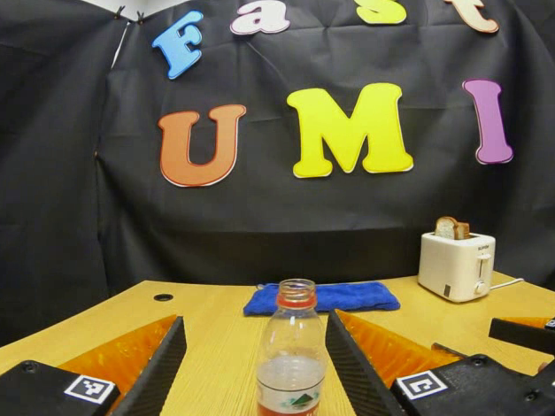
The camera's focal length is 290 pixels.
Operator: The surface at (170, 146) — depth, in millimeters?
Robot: about 818 mm
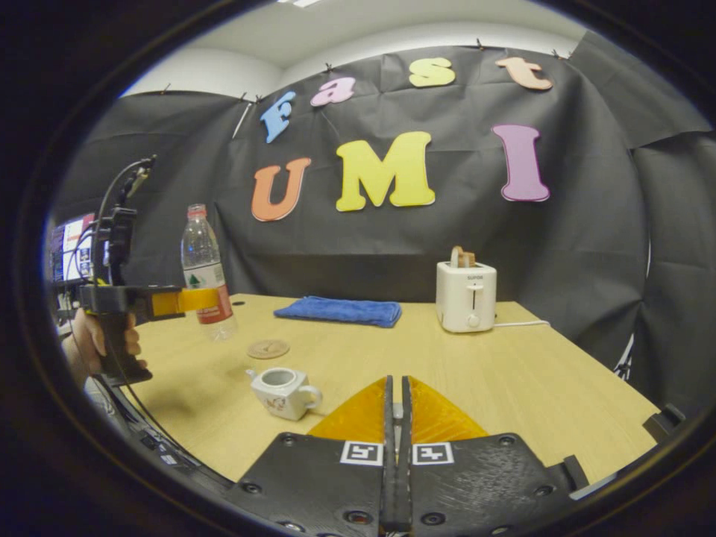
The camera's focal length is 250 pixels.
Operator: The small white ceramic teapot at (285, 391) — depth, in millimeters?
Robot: about 226 mm
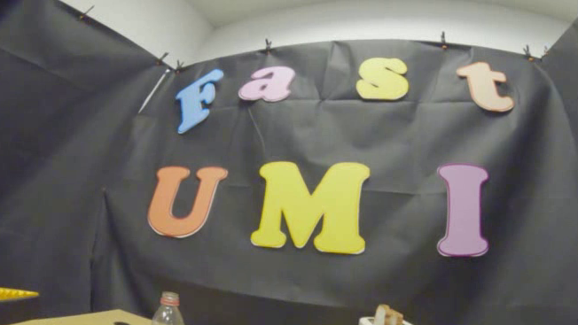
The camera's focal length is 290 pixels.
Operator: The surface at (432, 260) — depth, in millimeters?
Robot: about 651 mm
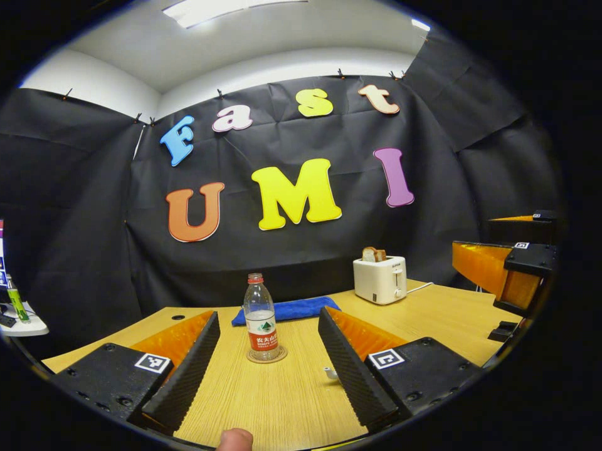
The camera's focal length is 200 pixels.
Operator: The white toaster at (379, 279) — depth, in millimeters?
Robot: about 534 mm
